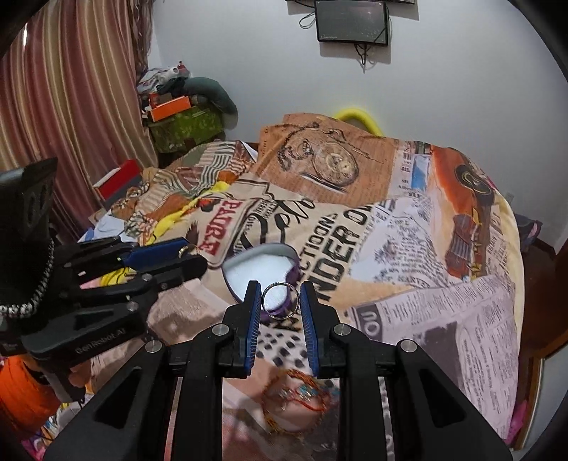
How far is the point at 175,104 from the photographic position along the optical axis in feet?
3.830

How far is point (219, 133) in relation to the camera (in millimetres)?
1642

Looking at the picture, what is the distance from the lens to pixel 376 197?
49.3 centimetres

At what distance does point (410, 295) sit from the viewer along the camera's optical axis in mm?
215

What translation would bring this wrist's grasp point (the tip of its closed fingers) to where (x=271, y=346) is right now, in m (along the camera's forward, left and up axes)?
(0.071, 0.006, -0.076)

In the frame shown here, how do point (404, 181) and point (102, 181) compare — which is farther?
point (102, 181)

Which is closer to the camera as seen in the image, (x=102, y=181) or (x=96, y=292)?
(x=96, y=292)

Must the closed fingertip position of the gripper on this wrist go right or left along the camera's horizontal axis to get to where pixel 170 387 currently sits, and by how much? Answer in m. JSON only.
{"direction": "left", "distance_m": 0.039}

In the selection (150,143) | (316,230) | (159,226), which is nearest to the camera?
(316,230)

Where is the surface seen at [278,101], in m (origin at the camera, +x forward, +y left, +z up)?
(1.317, -0.008, 0.923)

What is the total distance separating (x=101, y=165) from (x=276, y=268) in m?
1.738

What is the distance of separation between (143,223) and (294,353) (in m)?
0.714

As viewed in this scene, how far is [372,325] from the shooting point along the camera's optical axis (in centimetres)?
19.6

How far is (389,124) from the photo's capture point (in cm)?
108.3

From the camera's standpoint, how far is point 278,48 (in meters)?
1.026

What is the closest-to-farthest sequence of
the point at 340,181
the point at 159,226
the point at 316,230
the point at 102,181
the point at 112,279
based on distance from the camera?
the point at 316,230
the point at 112,279
the point at 159,226
the point at 340,181
the point at 102,181

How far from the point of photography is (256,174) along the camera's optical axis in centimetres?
54.6

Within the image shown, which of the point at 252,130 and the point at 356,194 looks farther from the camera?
the point at 252,130

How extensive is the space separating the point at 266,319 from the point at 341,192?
14.83 inches

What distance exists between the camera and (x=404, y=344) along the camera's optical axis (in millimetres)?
64

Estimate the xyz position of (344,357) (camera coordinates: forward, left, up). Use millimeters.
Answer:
(67, -24, -44)

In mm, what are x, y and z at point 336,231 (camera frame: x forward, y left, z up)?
(330, -91, 6)

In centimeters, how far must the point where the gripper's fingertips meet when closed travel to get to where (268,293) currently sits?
13.3

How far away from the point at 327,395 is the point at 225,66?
1830mm

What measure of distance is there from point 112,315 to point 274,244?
0.231 meters

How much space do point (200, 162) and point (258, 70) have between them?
0.824 m

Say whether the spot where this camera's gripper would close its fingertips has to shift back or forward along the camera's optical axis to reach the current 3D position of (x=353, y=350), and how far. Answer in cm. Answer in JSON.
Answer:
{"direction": "back", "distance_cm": 6.4}
